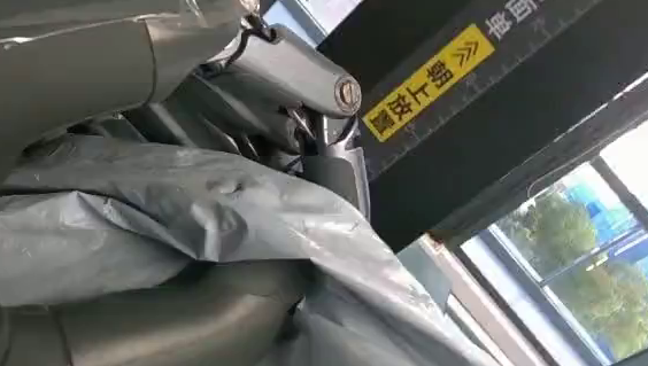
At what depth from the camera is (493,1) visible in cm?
30.0

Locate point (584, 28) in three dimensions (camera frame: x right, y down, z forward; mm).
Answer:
(149, -89, 290)

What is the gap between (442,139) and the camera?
32.3 centimetres

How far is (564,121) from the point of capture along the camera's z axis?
0.990 ft

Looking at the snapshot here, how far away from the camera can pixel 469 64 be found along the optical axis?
31.0cm

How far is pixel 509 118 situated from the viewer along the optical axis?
0.310m

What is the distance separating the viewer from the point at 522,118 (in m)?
0.308

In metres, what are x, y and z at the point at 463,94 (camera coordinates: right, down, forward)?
(0.087, -0.055, 0.314)

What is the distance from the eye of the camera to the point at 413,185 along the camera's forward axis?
1.098 ft

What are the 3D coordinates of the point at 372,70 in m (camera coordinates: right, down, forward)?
(0.032, -0.073, 0.327)

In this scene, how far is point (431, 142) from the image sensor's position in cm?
32.6

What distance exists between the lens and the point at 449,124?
0.320 meters
